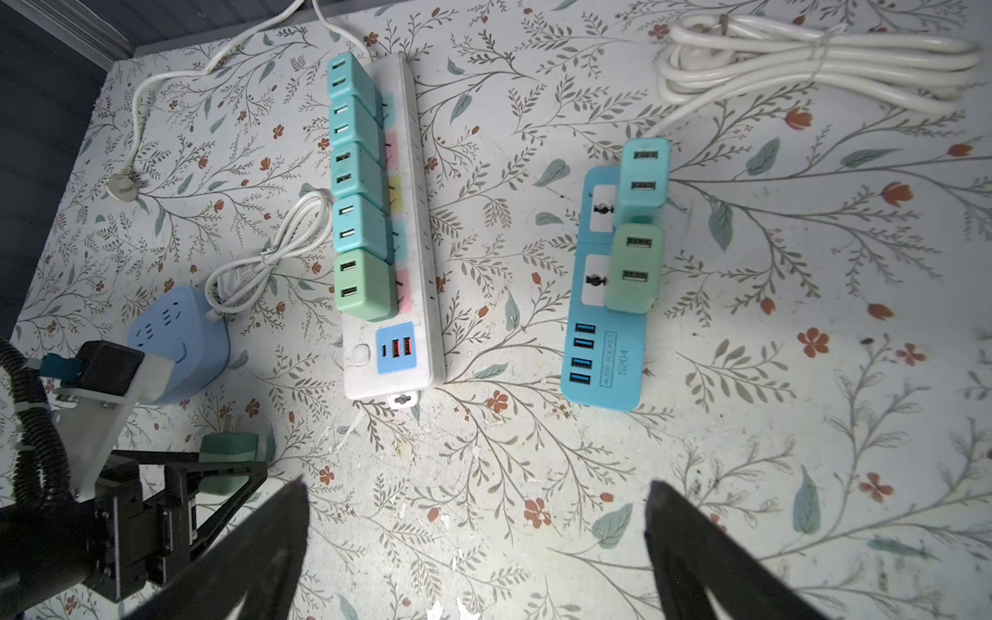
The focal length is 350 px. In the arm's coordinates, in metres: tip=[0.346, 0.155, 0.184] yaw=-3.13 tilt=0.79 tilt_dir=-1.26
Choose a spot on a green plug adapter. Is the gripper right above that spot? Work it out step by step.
Green plug adapter: pixel (638, 239)
Spot straight below the gripper: (543, 441)
Error right in the picture ≈ 0.067 m
Error up in the picture ≈ 0.106 m
Picture right, in the arm's axes = (cos(yaw), sin(yaw)) = (cos(-3.13), sin(-3.13)) = (-1.000, -0.012)
Picture up, in the arm's axes = (-sin(yaw), cos(yaw)) = (0.012, -1.000)
Move = error right × picture right + error up × picture up = 0.067 × (-1.000, -0.012) + 0.106 × (0.012, -1.000) = (-0.066, -0.107) m
New position = tip + move = (0.346, 0.155) + (-0.066, -0.107) = (0.280, 0.048) m
Length of the move = √((-0.066)² + (-0.107)²) = 0.126 m
Lined up (within 0.02 m)? 0.126 ≥ 0.02, so no
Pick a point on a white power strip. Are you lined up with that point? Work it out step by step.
White power strip: pixel (367, 384)
Spot straight below the gripper: (543, 441)
Error right in the picture ≈ -0.132 m
Error up in the picture ≈ 0.041 m
Picture right, in the arm's axes = (cos(yaw), sin(yaw)) = (cos(-3.13), sin(-3.13)) = (-1.000, -0.012)
Picture up, in the arm's axes = (-sin(yaw), cos(yaw)) = (0.012, -1.000)
Move = error right × picture right + error up × picture up = -0.132 × (-1.000, -0.012) + 0.041 × (0.012, -1.000) = (0.132, -0.039) m
New position = tip + move = (0.346, 0.155) + (0.132, -0.039) = (0.478, 0.116) m
Length of the move = √(0.132² + (-0.039)²) = 0.138 m
Lined up (within 0.02 m)? 0.138 ≥ 0.02, so no
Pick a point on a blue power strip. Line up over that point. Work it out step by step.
Blue power strip: pixel (604, 334)
Spot straight below the gripper: (543, 441)
Error right in the picture ≈ 0.048 m
Error up in the picture ≈ 0.066 m
Picture right, in the arm's axes = (cos(yaw), sin(yaw)) = (cos(-3.13), sin(-3.13)) = (-1.000, -0.012)
Picture up, in the arm's axes = (-sin(yaw), cos(yaw)) = (0.012, -1.000)
Move = error right × picture right + error up × picture up = 0.048 × (-1.000, -0.012) + 0.066 × (0.012, -1.000) = (-0.047, -0.067) m
New position = tip + move = (0.346, 0.155) + (-0.047, -0.067) = (0.299, 0.088) m
Length of the move = √((-0.047)² + (-0.067)²) = 0.082 m
Lined up already (within 0.02 m)? 0.082 ≥ 0.02, so no
